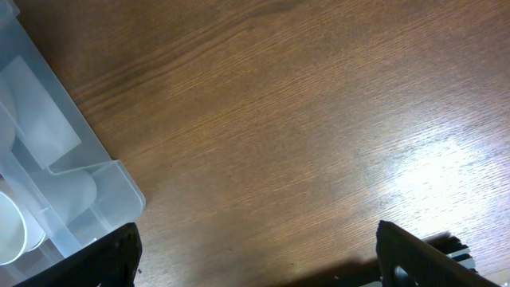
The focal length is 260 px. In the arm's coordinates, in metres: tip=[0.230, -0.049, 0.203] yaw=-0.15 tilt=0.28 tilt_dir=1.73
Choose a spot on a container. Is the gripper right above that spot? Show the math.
Container: at (75, 187)
Going straight down, the gripper lands at: (269, 143)
Offset right in the image ≈ -0.209 m
Offset up in the image ≈ -0.045 m
Image right, in the arm's axes = (cos(yaw), sin(yaw)) = (cos(-0.15), sin(-0.15)) = (0.989, -0.149)
Image up, in the arm's axes = (-sin(yaw), cos(yaw)) = (0.149, 0.989)
Move = offset right * image right + offset up * image up = -0.209 * (0.989, -0.149) + (-0.045) * (0.149, 0.989) = (-0.213, -0.013) m
Target = tip + move = (0.230, -0.049) + (-0.213, -0.013) = (0.017, -0.062) m
Distance to move = sqrt((-0.213)^2 + (-0.013)^2) = 0.213 m
Lined up (within 0.02 m)? 0.213 >= 0.02, so no
